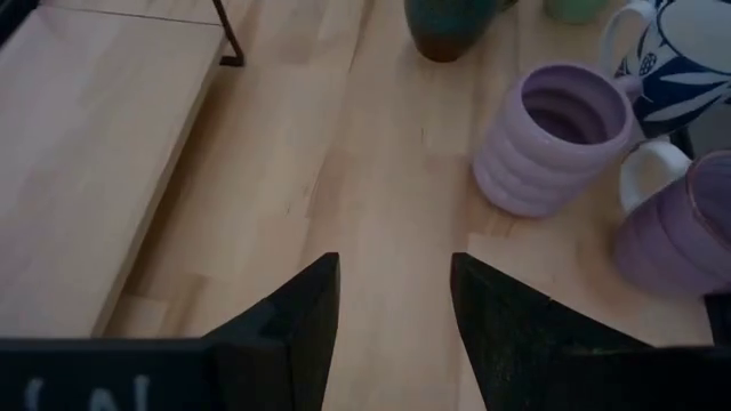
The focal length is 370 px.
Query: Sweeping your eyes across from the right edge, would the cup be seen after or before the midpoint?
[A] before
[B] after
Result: [A]
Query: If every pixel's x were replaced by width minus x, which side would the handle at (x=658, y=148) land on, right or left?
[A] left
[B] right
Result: [A]
